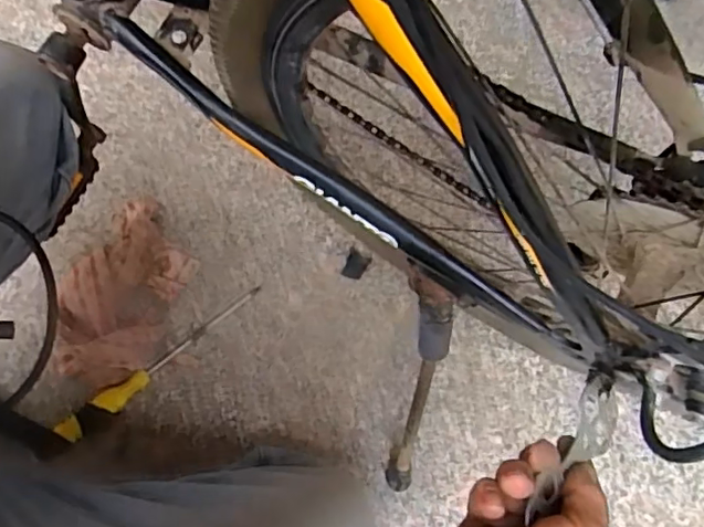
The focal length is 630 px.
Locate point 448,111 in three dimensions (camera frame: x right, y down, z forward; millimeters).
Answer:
(36, -56, 234)

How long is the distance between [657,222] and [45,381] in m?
0.582

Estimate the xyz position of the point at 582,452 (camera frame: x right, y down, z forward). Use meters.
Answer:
(0.135, 0.111, 0.370)

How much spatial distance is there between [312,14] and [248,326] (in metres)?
0.427

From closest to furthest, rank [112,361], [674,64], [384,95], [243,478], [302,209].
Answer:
1. [674,64]
2. [243,478]
3. [112,361]
4. [302,209]
5. [384,95]

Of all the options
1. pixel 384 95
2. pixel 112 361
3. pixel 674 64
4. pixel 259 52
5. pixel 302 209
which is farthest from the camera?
pixel 384 95

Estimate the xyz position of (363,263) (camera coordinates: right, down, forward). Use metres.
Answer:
(0.012, 0.000, 0.709)

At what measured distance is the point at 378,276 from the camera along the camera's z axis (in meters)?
0.709

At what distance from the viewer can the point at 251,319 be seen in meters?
0.688

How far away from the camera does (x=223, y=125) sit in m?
0.440

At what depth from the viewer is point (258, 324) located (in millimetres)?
688

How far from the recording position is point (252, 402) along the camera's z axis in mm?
662

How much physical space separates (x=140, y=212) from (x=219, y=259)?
9.6 cm

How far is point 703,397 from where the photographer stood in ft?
1.082

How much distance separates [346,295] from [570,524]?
42.1cm

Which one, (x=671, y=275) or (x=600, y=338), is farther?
(x=671, y=275)

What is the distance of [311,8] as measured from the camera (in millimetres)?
309

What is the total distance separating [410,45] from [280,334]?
50.8cm

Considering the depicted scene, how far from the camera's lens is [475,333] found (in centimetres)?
70.1

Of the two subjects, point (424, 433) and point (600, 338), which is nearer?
point (600, 338)

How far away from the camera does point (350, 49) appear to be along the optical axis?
44.3 cm

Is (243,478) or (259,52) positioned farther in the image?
(243,478)

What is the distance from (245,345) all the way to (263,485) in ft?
0.616
